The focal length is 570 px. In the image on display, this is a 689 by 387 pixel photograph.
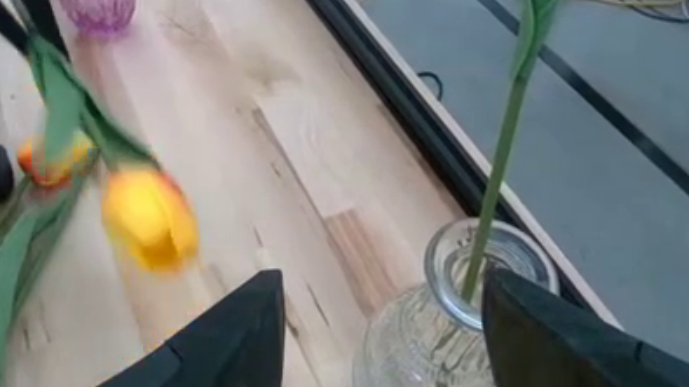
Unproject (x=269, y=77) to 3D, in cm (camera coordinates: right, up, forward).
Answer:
(-6.1, 9.4, 45.7)

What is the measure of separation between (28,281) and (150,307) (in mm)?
72

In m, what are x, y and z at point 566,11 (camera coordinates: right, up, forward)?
(0.870, 0.717, 2.234)

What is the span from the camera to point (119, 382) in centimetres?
6.2

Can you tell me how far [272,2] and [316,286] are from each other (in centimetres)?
29.9

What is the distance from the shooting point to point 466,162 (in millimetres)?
408

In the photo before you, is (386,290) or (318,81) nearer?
(386,290)

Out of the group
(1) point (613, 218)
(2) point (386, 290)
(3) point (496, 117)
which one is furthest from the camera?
(3) point (496, 117)

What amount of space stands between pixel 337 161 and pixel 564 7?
2158 mm

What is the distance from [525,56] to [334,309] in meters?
0.204

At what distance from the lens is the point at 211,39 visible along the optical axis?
18.81 inches

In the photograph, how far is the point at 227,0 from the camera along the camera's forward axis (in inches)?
20.27

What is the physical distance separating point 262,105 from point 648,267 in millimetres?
1379

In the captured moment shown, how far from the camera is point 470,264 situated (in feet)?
0.682

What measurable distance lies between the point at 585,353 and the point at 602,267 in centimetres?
153.8

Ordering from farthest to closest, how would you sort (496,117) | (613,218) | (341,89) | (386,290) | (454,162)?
(496,117) → (613,218) → (341,89) → (454,162) → (386,290)

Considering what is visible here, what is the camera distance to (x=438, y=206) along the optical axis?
15.59 inches

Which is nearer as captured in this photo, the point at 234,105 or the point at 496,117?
the point at 234,105

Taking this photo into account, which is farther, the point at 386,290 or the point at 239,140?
the point at 239,140

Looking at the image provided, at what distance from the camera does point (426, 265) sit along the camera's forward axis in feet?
0.689

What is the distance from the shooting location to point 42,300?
312mm

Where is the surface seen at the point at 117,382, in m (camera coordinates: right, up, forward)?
(-0.026, -0.021, 0.062)

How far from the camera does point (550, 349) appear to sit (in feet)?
0.257
